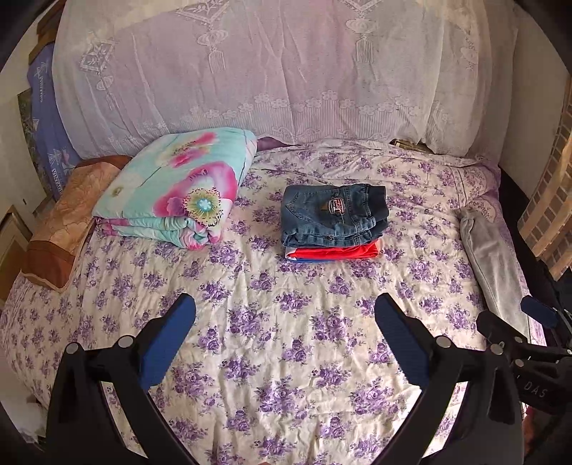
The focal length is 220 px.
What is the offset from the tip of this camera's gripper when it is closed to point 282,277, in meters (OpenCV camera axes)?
(-0.002, 0.050, 0.315)

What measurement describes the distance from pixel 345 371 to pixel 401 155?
2.067 feet

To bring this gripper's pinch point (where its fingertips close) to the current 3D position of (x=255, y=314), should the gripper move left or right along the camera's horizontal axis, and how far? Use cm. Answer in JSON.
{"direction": "left", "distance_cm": 5.4}

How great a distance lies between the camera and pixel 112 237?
1.609 feet

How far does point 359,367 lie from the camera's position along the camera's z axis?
0.314m

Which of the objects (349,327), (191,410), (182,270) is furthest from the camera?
(182,270)

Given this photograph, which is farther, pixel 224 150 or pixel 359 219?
pixel 224 150

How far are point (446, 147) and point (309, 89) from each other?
523 millimetres

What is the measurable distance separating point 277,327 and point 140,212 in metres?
0.403

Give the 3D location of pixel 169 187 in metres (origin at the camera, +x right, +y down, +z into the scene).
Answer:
(-0.275, -0.114, 0.468)

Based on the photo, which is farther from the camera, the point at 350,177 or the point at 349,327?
the point at 350,177

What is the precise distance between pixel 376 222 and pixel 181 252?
43.5 centimetres

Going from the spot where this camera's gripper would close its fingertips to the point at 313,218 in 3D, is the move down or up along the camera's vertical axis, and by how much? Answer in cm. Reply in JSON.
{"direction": "up", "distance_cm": 7.0}

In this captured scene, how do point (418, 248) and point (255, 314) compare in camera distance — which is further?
point (418, 248)

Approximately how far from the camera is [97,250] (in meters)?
0.451

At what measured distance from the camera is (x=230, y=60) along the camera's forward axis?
48.6 centimetres

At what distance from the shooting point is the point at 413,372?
65mm

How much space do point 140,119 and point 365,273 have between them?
0.886 m

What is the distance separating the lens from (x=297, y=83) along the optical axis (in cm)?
54.6

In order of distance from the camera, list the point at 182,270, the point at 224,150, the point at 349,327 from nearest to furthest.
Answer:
1. the point at 349,327
2. the point at 182,270
3. the point at 224,150

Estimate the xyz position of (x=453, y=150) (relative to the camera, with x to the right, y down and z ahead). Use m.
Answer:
(0.621, -0.311, 0.585)

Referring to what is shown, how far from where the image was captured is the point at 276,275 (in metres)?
0.449

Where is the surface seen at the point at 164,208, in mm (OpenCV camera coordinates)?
(-265, -60, 433)

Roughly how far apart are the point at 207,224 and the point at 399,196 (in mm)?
545

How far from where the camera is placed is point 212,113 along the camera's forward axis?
626mm

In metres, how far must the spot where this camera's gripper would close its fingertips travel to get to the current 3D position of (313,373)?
0.276

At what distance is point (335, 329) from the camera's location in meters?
0.366
